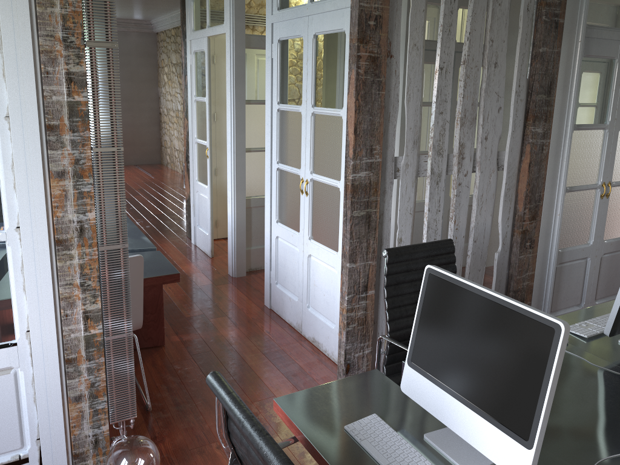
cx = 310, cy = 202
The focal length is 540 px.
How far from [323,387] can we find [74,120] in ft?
4.44

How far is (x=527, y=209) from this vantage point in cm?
332

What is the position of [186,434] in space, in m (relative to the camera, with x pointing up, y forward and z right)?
(-1.18, 2.73, -0.63)

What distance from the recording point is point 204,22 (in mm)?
5105

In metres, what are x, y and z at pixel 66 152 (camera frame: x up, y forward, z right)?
(0.19, 2.05, -0.93)

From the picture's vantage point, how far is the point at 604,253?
3.91 m

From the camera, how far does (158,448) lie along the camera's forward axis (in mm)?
2621

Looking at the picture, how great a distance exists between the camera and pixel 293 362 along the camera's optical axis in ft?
11.3

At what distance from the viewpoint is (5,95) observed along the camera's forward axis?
6.36 feet

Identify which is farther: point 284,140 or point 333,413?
point 284,140

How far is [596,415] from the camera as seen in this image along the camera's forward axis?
67.7 inches

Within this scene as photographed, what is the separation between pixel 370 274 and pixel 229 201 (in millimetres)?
2357

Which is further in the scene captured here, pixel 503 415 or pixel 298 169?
pixel 298 169

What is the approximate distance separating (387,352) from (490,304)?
1081mm

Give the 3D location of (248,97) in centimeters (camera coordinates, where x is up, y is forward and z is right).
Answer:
(94, 480, -55)

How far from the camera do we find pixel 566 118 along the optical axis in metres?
3.32

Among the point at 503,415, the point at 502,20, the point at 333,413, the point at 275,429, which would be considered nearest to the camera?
the point at 503,415

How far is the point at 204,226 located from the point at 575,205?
3.54m

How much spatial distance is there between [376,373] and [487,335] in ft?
2.03

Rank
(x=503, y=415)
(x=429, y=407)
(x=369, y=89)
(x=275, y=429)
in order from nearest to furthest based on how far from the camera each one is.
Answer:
(x=503, y=415)
(x=429, y=407)
(x=369, y=89)
(x=275, y=429)

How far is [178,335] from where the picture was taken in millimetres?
3804

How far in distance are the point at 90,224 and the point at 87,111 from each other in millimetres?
448
